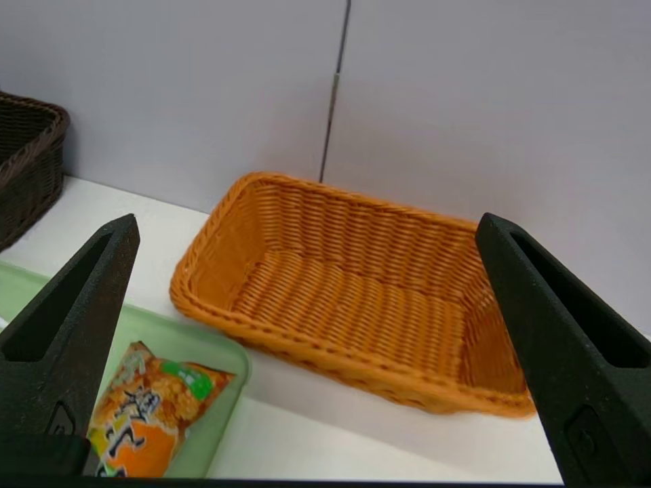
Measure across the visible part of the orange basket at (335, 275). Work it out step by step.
True span ≈ 18.0 cm
Opposite edges: (343, 383), (389, 203)
Apparent span = √((389 - 343)² + (383 - 203)²) = 186 px
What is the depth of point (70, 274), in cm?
9.1
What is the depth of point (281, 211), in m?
0.482
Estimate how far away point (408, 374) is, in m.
0.312
